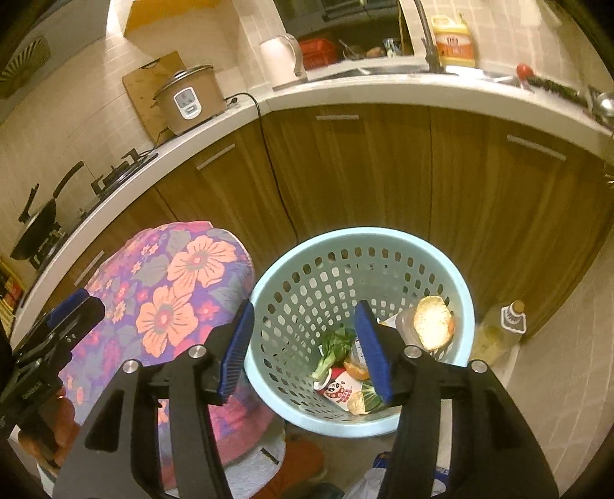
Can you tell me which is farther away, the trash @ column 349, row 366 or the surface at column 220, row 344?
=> the trash @ column 349, row 366
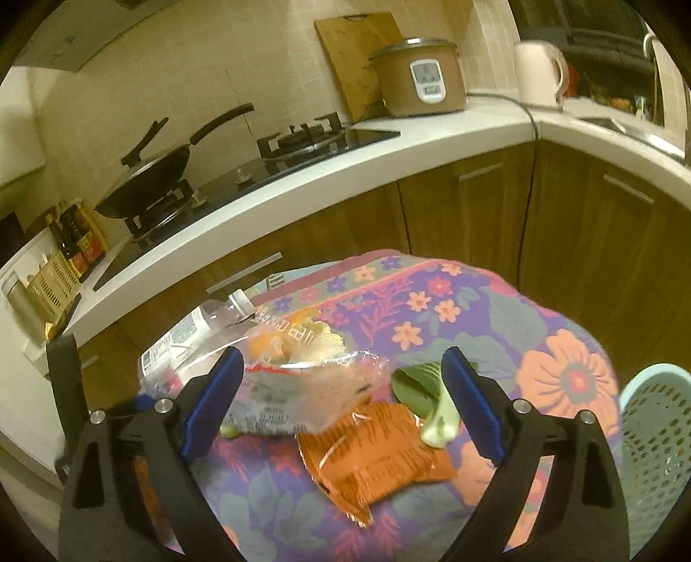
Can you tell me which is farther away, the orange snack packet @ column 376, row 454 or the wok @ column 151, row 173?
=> the wok
